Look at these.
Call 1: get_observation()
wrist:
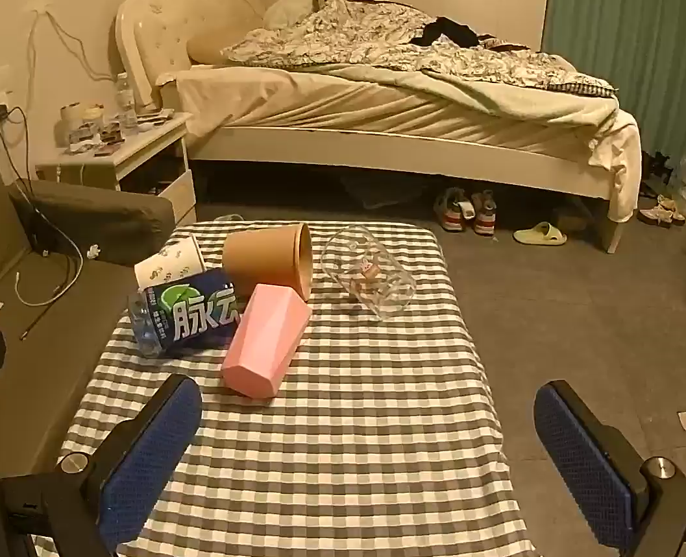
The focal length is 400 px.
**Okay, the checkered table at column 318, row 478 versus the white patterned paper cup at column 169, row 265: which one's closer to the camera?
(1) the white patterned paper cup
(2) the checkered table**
2

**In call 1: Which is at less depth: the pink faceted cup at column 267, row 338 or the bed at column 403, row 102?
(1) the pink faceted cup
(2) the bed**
1

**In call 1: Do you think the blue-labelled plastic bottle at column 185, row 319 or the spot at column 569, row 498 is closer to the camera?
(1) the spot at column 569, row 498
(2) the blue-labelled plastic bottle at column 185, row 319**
2

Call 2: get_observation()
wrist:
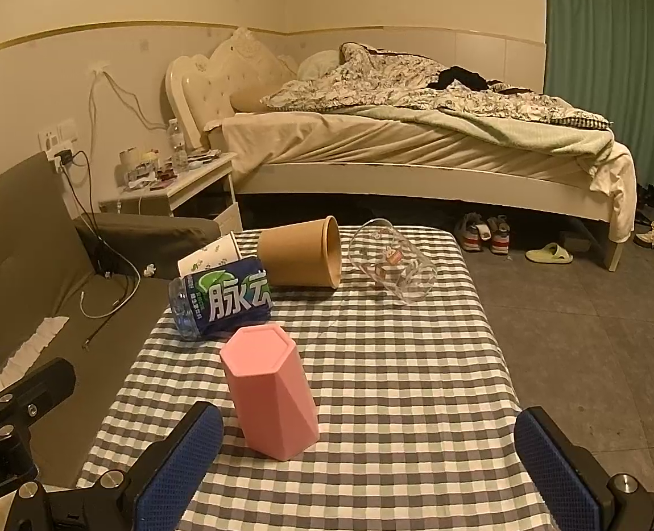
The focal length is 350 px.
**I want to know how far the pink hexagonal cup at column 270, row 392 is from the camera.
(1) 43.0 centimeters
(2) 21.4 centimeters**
2

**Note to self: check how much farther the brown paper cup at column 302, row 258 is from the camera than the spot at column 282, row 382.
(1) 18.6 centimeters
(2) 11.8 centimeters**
1

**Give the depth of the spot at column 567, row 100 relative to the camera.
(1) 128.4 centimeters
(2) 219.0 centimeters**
2

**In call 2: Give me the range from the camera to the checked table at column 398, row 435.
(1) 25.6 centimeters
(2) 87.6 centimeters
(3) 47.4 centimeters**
1

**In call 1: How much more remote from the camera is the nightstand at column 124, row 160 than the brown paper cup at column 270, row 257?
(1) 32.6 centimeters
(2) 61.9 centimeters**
2

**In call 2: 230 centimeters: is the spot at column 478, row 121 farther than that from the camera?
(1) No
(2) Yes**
1

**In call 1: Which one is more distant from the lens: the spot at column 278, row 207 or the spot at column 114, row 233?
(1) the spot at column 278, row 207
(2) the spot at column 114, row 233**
1

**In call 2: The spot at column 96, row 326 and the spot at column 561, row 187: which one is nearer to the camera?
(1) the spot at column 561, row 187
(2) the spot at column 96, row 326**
2

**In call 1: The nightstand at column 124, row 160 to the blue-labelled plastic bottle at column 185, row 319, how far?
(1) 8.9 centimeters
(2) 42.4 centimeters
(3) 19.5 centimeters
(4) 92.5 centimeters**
4

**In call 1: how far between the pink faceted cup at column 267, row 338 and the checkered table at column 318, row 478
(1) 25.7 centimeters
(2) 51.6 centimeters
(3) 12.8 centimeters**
3

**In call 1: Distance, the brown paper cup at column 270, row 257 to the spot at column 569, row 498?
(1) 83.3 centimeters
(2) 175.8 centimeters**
1

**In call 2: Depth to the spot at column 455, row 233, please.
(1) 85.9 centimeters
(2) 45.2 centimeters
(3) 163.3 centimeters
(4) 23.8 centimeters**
3

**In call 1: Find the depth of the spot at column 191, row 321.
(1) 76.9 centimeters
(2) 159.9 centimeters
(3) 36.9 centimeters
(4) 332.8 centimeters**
3

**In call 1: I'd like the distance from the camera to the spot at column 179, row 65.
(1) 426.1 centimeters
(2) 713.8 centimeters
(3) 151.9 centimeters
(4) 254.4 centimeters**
3

